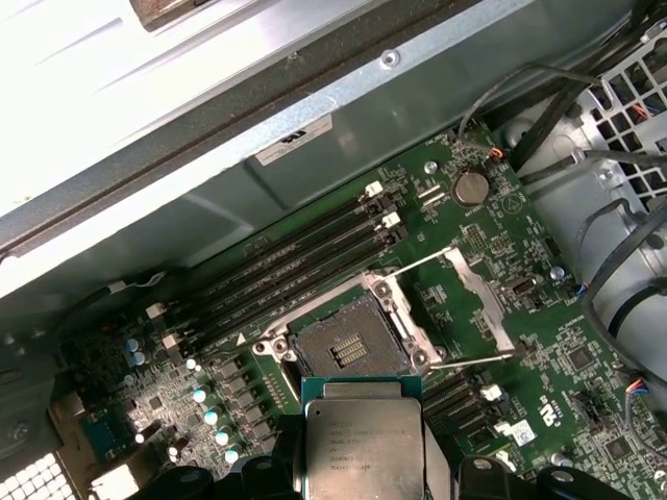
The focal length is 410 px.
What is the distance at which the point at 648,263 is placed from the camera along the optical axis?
10.33 inches

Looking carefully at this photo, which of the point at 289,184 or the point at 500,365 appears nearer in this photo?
the point at 289,184

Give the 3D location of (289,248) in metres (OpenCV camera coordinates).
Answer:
(-0.027, -0.004, 0.256)

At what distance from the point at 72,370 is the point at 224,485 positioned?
198 millimetres

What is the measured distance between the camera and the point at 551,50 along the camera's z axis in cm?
21.2

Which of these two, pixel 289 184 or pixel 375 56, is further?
pixel 289 184

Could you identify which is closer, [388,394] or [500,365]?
[388,394]

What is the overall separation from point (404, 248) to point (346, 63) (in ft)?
0.521

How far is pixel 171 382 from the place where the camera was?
25.6 cm

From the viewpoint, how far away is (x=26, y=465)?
0.203 meters

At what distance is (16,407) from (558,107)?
34.0cm

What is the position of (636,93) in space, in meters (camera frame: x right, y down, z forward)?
(0.164, -0.088, 0.220)

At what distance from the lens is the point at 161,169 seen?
110mm

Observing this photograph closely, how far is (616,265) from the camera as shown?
0.201m

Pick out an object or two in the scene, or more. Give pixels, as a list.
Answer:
- cpu cover (488, 300)

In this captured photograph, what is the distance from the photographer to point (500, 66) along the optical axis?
0.632 ft

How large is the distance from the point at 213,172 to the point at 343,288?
0.507 feet

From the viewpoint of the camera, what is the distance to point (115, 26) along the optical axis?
283 millimetres
